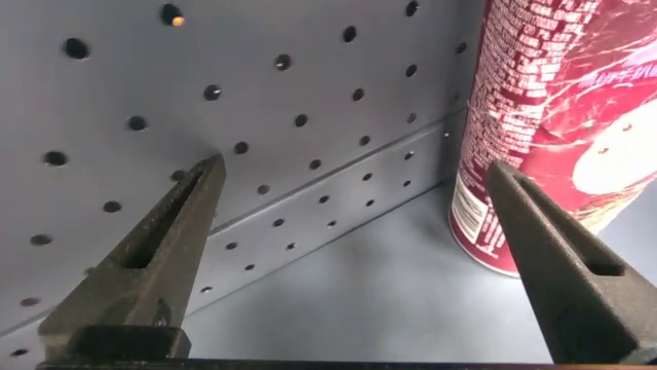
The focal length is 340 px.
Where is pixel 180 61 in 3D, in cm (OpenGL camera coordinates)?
(-4.1, 3.6, -9.3)

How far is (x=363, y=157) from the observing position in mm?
160

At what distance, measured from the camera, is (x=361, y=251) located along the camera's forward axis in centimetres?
19.4

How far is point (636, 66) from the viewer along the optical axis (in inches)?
3.60

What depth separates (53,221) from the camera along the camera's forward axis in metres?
0.11

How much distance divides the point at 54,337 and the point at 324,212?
0.12 meters

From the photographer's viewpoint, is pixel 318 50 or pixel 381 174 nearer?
pixel 318 50

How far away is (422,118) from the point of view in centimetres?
15.9

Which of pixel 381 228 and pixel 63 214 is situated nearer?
pixel 63 214

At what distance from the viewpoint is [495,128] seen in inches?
5.01

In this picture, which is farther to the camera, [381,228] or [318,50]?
[381,228]

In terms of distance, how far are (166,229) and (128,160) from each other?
32 millimetres

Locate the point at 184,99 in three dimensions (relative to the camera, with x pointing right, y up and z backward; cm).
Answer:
(-4.4, 2.7, -10.1)

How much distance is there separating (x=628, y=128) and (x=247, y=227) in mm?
147

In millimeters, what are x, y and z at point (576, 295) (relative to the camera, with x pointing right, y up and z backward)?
(59, -25, -79)

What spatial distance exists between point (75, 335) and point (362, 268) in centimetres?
14.3

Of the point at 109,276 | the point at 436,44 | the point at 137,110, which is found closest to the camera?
the point at 109,276

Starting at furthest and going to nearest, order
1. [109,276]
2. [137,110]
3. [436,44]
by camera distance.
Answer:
[436,44]
[137,110]
[109,276]

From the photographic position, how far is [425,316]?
170mm

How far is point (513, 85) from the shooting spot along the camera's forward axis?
0.11m

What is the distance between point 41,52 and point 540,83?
138 millimetres

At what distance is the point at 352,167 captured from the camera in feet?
0.53
